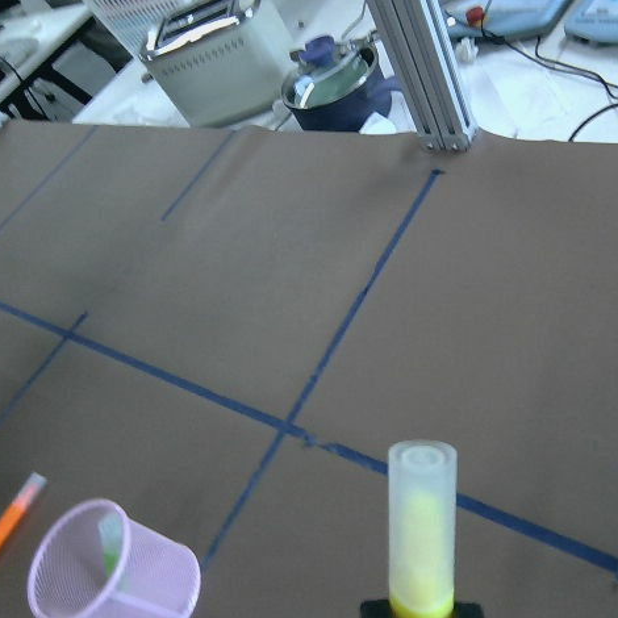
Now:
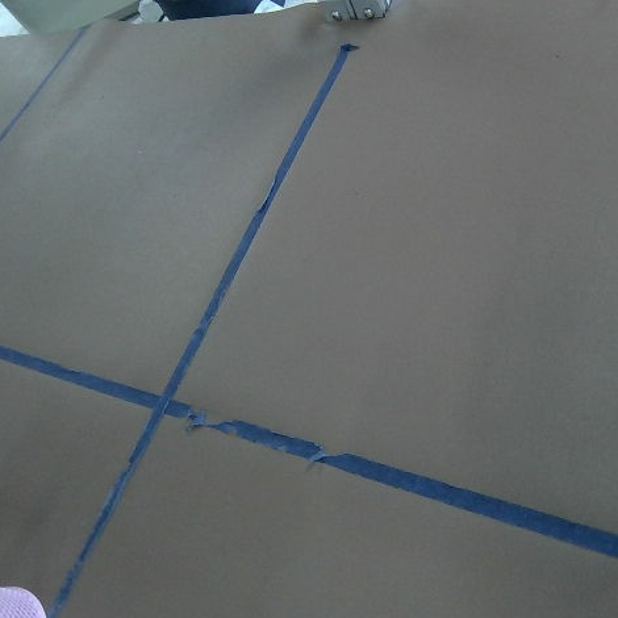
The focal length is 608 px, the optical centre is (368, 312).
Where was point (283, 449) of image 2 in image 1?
[369, 467]
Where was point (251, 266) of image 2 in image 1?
[354, 333]
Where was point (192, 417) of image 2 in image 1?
[306, 438]
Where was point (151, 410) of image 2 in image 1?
[277, 430]
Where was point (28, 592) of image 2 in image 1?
[187, 547]
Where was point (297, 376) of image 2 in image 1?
[382, 417]
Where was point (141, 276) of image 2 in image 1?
[273, 332]
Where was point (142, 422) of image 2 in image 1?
[270, 438]
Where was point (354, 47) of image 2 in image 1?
[441, 172]
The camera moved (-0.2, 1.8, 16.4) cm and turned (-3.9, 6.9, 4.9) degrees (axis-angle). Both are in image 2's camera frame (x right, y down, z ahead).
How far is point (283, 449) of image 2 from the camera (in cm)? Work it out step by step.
In image 1: (369, 467)
Lens distortion: small
With the camera's turn undone = (369, 467) rotated by (3.9, -6.9, -4.9) degrees = (307, 427)
Disparity in x = 307 - 283 = 24 px
Pixels from centre = 307 - 368 = -61 px
Depth = (focal length * move right - pixels from centre * move ahead) / disparity = (608 * (-0.2) - (-61) * 16.4) / 24 = (-121.6 - (-1000.4)) / 24 = 878.8 / 24 = 36.6 cm
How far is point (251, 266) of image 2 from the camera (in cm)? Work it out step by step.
In image 1: (354, 333)
Lens distortion: small
With the camera's turn undone = (354, 333) rotated by (3.9, -6.9, -4.9) degrees = (280, 296)
Disparity in y = 296 - 266 = 30 px
Pixels from centre = 296 - 312 = -16 px
Depth = (focal length * move down - pixels from centre * move ahead) / disparity = (608 * 1.8 - (-16) * 16.4) / 30 = (1094.4 - (-262.4)) / 30 = 1356.8 / 30 = 45.2 cm
